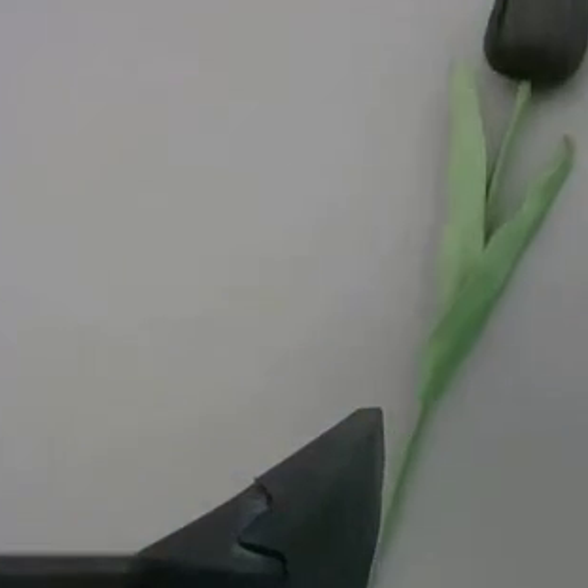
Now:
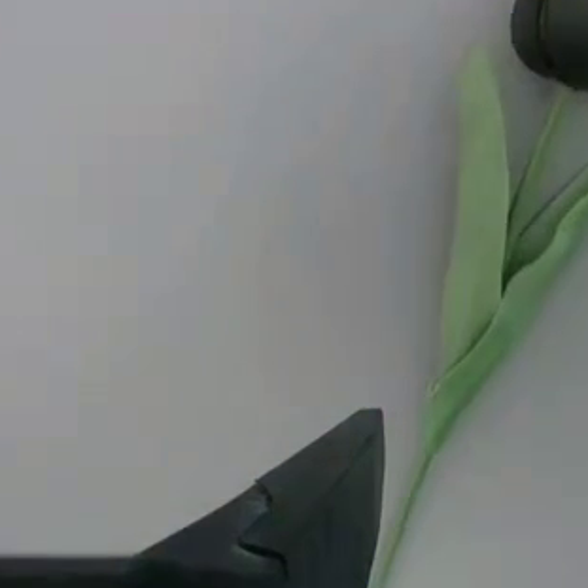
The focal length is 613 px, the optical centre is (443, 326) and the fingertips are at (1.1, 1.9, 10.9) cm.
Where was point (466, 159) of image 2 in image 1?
[450, 140]
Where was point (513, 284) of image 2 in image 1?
[492, 240]
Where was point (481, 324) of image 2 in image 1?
[466, 273]
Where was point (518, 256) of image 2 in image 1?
[496, 217]
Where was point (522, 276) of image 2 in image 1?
[500, 234]
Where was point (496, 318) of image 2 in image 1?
[478, 266]
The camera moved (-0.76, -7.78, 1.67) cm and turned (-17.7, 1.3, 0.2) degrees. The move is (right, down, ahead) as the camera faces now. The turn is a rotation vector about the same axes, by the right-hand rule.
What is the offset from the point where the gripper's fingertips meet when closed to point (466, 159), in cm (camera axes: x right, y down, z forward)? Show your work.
Same point in image 1: (450, 140)
Lens distortion: small
Corrected for the turn = (450, 140) rotated by (17.7, -1.3, -0.2) degrees = (435, -97)
Disparity in y = -97 - 159 = -256 px
Pixels from centre = -97 - 326 = -423 px
Depth = (focal length × move down - pixels from centre × move ahead) / disparity = (613 × (-7.78) - (-423) × 1.67) / (-256) = (-4769.14 - (-706.41)) / (-256) = -4062.73 / (-256) = 15.9 cm
Right of the camera = (x - centre x) × depth / focal length = (466 - 443) × 15.9 / 613 = 0.6 cm
Down from the camera = (y - centre y) × depth / focal length = (159 - 326) × 15.9 / 613 = -4.3 cm
Offset = (right, down, depth) - fingertips = (0.6, -4.3, 15.9) - (1.1, 1.9, 10.9) = (-0.5, -6.2, 5.0) cm
Between the fingers? no
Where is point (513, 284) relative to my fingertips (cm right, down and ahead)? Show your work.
Same point in image 1: (492, 240)
Lens distortion: small
Corrected for the turn = (492, 240) rotated by (17.7, -1.3, -0.2) degrees = (481, 31)
Disparity in y = 31 - 284 = -253 px
Pixels from centre = 31 - 326 = -295 px
Depth = (focal length × move down - pixels from centre × move ahead) / disparity = (613 × (-7.78) - (-295) × 1.67) / (-253) = (-4769.14 - (-492.65)) / (-253) = -4276.49 / (-253) = 16.9 cm
Right of the camera = (x - centre x) × depth / focal length = (513 - 443) × 16.9 / 613 = 1.9 cm
Down from the camera = (y - centre y) × depth / focal length = (284 - 326) × 16.9 / 613 = -1.2 cm
Offset = (right, down, depth) - fingertips = (1.9, -1.2, 16.9) - (1.1, 1.9, 10.9) = (0.8, -3.1, 6.0) cm
Between the fingers? no
